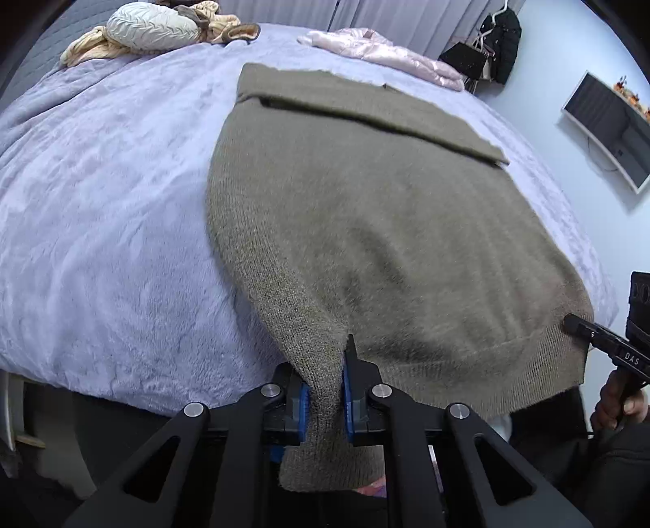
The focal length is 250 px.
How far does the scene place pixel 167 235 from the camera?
0.13 meters

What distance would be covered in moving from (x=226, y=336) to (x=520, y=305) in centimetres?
21.0

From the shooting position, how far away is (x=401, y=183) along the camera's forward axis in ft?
0.63

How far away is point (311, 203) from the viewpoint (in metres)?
0.16

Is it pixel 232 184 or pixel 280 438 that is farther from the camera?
pixel 232 184

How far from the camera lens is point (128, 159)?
0.477 feet

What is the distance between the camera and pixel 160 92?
0.723 feet

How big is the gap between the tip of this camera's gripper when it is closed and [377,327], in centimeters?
2.8

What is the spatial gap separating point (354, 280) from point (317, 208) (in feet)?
0.18

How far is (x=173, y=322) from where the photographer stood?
0.364 feet

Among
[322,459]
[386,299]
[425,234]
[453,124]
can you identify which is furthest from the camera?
[453,124]

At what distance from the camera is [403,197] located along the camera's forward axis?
183mm

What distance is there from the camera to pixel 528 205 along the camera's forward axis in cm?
27.1

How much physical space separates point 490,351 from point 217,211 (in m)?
0.19

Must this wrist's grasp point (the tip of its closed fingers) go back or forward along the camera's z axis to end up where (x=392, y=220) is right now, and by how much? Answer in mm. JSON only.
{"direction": "forward", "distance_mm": 34}

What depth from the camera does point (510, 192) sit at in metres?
0.27

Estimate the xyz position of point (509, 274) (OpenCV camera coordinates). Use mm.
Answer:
(155, -2, 172)

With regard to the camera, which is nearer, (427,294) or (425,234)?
(427,294)

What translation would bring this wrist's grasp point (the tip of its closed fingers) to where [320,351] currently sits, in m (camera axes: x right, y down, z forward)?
(-0.002, -0.005, -0.033)

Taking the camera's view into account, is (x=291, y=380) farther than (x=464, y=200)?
No

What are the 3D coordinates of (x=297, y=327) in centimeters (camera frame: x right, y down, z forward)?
(-1.2, 2.1, 10.3)

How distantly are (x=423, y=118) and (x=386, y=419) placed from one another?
0.39m

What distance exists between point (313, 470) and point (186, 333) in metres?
0.09

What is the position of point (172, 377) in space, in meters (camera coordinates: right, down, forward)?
(-0.080, 0.052, 0.104)

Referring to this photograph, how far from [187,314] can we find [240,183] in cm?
8.7

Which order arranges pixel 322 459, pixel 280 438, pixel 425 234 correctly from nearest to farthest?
pixel 280 438 → pixel 322 459 → pixel 425 234

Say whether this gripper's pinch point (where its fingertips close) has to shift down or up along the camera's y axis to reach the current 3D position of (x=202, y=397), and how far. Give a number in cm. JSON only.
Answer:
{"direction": "down", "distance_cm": 2.7}
